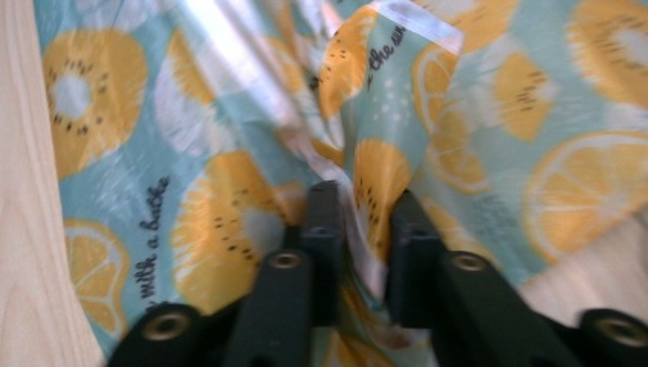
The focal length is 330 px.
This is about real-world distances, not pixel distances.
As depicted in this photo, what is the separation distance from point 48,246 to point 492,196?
6.88 inches

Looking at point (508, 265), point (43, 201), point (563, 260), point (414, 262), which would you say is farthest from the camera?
point (43, 201)

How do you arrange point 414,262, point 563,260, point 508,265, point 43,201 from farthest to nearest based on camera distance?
point 43,201 > point 563,260 > point 508,265 > point 414,262

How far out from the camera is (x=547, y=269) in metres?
0.12

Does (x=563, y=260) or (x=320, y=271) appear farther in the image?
(x=563, y=260)

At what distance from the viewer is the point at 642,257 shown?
0.12 metres

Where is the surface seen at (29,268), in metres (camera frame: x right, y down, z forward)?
(-0.120, 0.035, 0.135)

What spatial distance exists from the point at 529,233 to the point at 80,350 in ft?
0.54

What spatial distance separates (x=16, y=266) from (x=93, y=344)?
50 mm

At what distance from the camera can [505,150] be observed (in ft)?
0.39

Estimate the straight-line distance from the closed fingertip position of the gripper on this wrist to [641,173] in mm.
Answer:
111

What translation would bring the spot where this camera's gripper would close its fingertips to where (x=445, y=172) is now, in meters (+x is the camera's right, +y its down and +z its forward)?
(0.033, -0.010, 0.002)

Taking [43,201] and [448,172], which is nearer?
[448,172]

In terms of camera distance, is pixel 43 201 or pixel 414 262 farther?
pixel 43 201

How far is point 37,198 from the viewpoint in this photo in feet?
0.48

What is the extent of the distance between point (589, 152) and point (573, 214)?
0.087 ft

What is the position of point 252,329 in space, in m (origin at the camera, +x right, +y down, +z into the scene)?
(-0.011, 0.023, 0.051)

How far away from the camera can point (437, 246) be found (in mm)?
71

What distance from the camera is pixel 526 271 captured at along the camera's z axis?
0.12m

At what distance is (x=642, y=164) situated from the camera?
12.4 centimetres

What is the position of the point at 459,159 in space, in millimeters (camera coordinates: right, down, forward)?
(47, -8, 116)

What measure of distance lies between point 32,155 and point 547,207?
220 millimetres

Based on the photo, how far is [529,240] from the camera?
10.8 cm

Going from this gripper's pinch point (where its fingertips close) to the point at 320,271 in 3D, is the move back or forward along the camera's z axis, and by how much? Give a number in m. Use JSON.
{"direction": "back", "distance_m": 0.040}

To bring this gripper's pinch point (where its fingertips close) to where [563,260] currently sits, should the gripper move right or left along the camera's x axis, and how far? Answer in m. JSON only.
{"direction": "right", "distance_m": 0.082}

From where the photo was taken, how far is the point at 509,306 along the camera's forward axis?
54 mm

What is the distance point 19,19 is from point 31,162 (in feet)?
0.31
